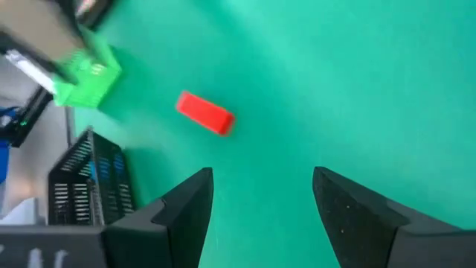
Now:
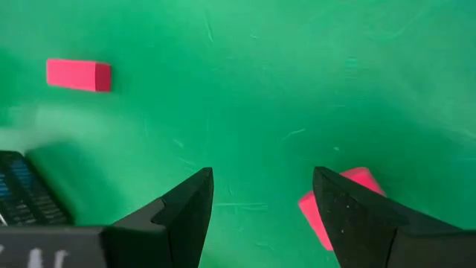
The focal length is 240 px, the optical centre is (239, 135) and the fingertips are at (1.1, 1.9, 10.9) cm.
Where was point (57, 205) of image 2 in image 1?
[130, 196]
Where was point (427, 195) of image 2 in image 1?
out of view
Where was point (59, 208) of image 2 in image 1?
[130, 199]
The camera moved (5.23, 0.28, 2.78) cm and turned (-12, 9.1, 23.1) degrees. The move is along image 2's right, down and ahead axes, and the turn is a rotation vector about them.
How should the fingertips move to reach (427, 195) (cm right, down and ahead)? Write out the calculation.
Same point in image 1: out of view, so can't triangulate
Depth by eye ≈ 11.7 cm
Right of the camera = (x - centre x) · depth / focal length = (427 - 239) · 11.7 / 240 = 9.2 cm
Down from the camera = (y - centre y) · depth / focal length = (195 - 135) · 11.7 / 240 = 2.9 cm
From the fingertips = (right, down, depth) - fingertips = (9.2, 2.9, 11.7) - (1.1, 1.9, 10.9) = (8.1, 1.0, 0.8) cm
Between the fingers? no
